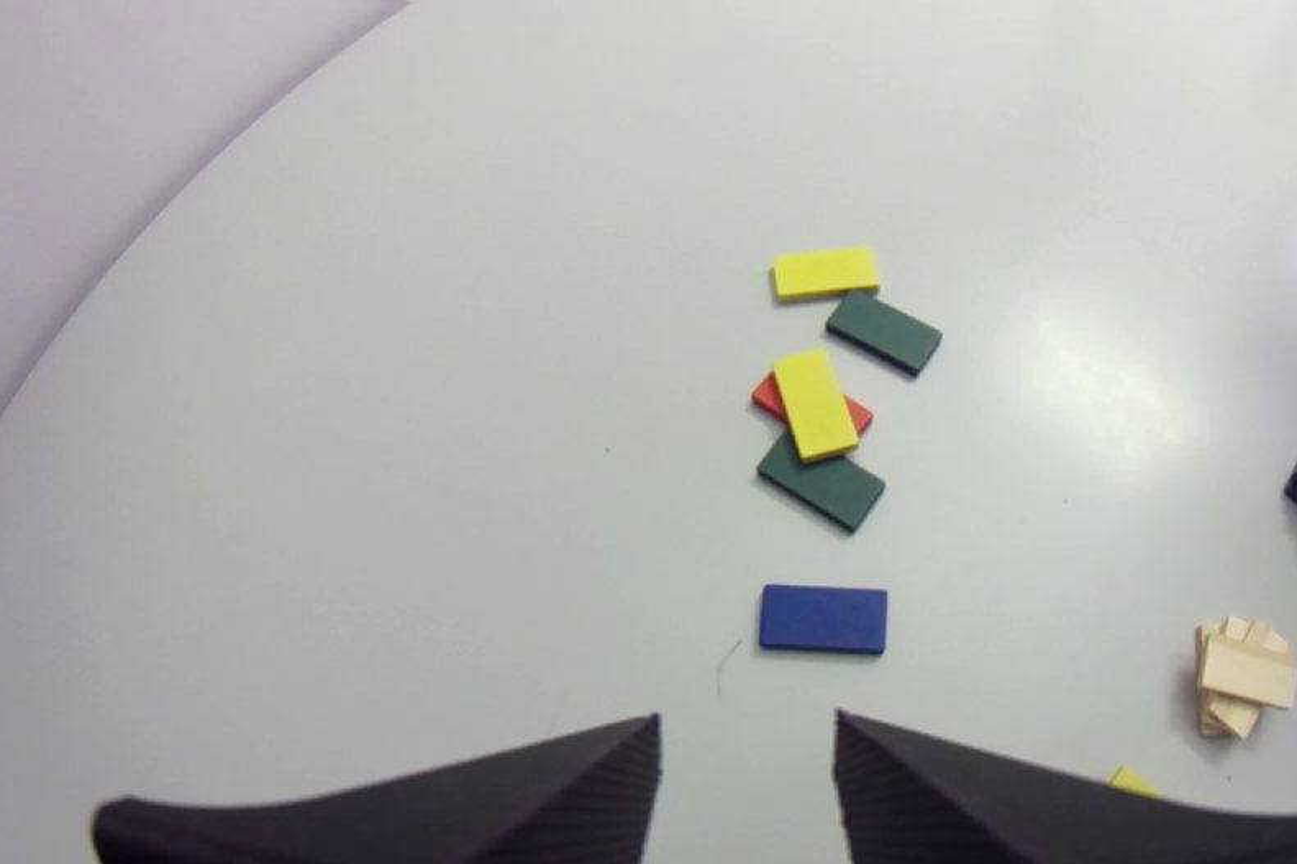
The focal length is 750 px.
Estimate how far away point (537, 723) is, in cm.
24.9
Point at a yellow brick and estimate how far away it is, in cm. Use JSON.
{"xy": [828, 272], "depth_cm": 28.9}
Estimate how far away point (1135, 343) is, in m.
0.270
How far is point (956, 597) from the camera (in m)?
0.246
